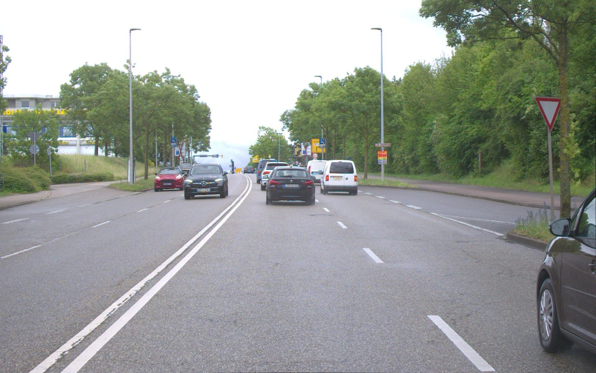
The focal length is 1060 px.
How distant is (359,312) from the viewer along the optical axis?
11276mm

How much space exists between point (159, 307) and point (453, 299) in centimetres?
352

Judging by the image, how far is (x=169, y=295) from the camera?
41.3 ft

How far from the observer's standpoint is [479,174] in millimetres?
66844

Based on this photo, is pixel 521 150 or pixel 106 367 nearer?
pixel 106 367

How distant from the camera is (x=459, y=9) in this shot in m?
21.6

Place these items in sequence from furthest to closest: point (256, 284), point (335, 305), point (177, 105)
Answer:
point (177, 105) > point (256, 284) > point (335, 305)

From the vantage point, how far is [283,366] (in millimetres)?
8262

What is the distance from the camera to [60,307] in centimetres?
1172

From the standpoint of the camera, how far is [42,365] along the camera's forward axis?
324 inches

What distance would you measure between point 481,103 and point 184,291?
5541cm

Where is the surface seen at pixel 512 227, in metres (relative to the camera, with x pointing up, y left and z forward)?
(-1.10, -5.35, 26.28)

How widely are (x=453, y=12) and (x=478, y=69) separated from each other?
163 feet

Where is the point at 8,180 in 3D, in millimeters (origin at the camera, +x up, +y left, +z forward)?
(120, 15513, 57407)

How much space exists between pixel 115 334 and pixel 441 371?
331 centimetres

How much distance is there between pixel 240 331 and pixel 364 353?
1.72 meters

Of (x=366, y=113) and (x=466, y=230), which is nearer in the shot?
(x=466, y=230)

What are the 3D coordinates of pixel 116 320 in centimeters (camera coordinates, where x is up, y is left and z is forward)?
(-136, 178, 1059)

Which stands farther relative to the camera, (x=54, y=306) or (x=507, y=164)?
(x=507, y=164)

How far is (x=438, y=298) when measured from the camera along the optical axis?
12464 mm

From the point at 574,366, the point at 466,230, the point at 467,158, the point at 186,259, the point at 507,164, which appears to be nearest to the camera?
the point at 574,366

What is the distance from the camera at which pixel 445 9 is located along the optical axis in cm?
2170

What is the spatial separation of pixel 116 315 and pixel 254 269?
507cm
